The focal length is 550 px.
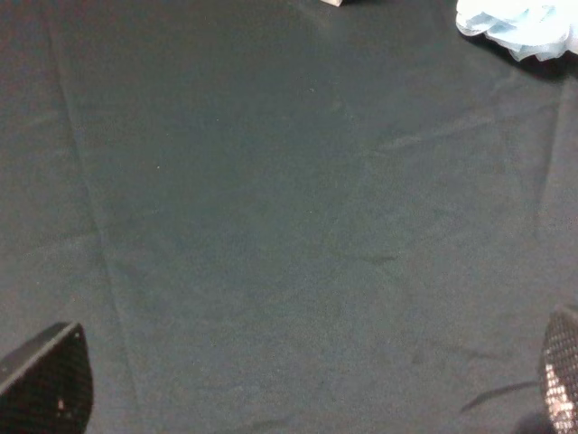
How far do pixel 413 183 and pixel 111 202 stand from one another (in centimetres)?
22.0

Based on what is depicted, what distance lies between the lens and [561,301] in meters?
0.37

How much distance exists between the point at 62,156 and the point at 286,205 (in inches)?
6.64

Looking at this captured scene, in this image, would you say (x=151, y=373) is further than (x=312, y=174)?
No

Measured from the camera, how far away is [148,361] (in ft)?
1.11

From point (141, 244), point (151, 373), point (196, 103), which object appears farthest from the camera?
point (196, 103)

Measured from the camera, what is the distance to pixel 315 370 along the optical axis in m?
0.34

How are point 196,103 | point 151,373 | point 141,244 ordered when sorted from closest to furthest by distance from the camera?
1. point 151,373
2. point 141,244
3. point 196,103

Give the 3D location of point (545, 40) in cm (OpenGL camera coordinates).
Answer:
(20.3, 13.7, -44.0)

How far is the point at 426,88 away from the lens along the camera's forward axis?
45.8 centimetres

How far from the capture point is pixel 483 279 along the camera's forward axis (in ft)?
1.23

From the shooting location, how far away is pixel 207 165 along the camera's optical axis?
41.0 cm

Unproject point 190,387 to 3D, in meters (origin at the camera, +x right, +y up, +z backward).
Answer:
(-0.059, -0.104, -0.332)

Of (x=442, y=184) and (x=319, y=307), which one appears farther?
(x=442, y=184)

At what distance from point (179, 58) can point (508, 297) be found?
0.32 m

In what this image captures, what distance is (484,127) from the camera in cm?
44.1

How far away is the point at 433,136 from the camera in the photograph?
17.08 inches

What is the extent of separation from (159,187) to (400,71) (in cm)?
22.4

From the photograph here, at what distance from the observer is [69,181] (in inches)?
15.64

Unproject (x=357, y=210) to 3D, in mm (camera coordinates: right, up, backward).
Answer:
(49, 2, -398)

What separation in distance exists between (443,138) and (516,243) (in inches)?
3.88

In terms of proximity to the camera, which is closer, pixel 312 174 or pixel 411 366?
pixel 411 366

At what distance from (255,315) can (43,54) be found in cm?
28.3
